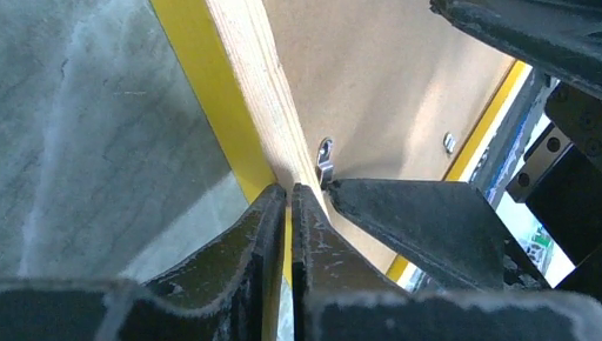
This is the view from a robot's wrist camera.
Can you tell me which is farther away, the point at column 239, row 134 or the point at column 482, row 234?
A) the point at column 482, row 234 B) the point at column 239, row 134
A)
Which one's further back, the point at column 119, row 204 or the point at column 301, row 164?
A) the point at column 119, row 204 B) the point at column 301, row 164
B)
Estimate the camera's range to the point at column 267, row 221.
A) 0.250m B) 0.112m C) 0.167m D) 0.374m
B)
